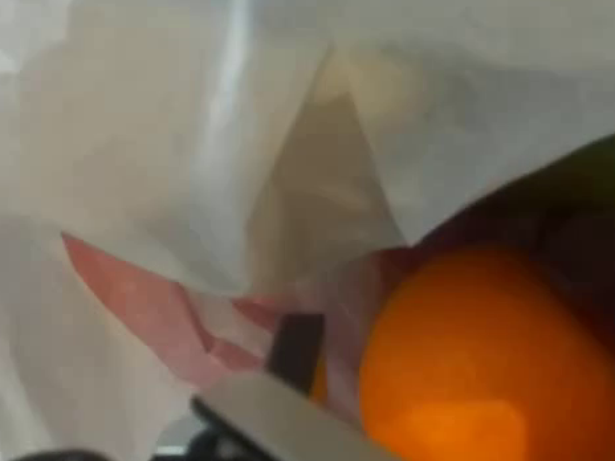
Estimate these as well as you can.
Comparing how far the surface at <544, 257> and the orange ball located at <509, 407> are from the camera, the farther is the surface at <544, 257>.
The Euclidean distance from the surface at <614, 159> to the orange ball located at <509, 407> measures 0.05 m.
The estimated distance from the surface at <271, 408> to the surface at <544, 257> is 0.15 m.
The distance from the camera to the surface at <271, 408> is 0.12 m.
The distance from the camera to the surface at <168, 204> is 0.17 m.
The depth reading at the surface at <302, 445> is 0.11 m.
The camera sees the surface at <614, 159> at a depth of 0.19 m.
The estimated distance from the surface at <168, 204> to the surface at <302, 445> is 0.07 m.
